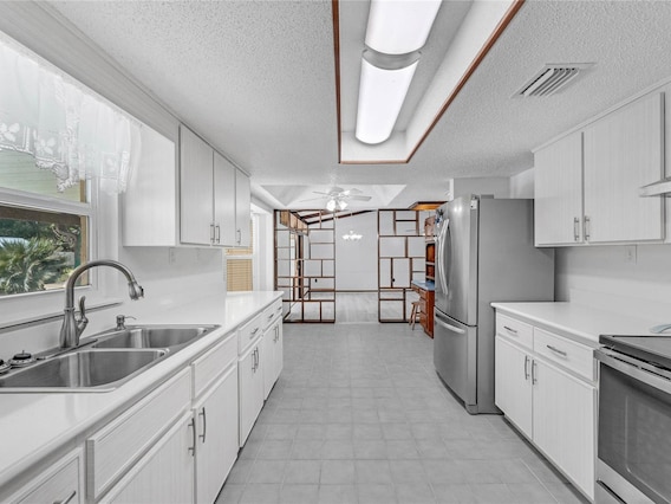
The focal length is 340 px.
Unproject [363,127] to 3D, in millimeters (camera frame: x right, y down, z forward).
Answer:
(225, -1006, 2753)

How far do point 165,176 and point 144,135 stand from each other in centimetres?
28

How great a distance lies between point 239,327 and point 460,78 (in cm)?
194

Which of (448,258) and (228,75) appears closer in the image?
(228,75)

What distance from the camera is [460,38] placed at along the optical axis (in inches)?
69.4

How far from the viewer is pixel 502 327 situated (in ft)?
9.02

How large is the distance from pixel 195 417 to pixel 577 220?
8.61ft

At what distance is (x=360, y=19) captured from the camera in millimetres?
1706

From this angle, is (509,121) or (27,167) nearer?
(27,167)

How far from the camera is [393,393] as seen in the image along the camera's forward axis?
3.32 m

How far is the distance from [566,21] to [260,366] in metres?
2.74

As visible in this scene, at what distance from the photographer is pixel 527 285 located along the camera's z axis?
2922mm

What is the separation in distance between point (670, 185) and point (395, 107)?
1.51 meters

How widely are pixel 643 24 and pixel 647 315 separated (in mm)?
1691

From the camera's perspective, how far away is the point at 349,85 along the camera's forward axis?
2370mm

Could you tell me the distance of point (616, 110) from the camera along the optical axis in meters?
2.04

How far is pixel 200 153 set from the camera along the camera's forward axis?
258 centimetres

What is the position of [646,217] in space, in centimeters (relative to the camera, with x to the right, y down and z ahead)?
(168, -19, 182)

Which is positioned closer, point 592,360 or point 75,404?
point 75,404

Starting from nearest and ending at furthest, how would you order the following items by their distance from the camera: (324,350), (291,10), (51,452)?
(51,452)
(291,10)
(324,350)

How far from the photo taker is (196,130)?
2522 millimetres

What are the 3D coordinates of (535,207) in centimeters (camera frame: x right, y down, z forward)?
(168, -37, 284)

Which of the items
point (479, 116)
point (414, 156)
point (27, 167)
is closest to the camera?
point (27, 167)
